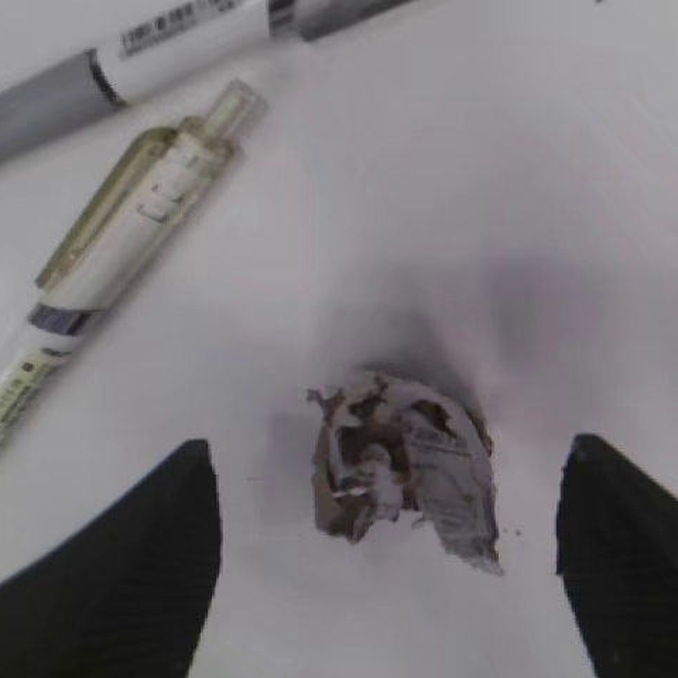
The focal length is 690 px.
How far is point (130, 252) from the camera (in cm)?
13.7
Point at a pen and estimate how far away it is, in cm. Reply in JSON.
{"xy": [108, 254], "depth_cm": 13.7}
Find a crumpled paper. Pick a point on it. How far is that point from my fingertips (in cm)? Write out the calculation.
Where the fingertips would meet: at (384, 457), depth ≈ 12.1 cm
Crumpled paper: at (403, 473), depth ≈ 13.8 cm
Forward = object depth − fingertip depth = 13.8 − 12.1 = 1.7 cm
Right of the fingertips ≈ 0.4 cm
Down from the fingertips ≈ 0.7 cm
Distance = √(forward² + right² + down²) = √(1.7² + 0.4² + 0.7²) = 1.9 cm
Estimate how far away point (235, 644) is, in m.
0.175
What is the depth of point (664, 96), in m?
0.135
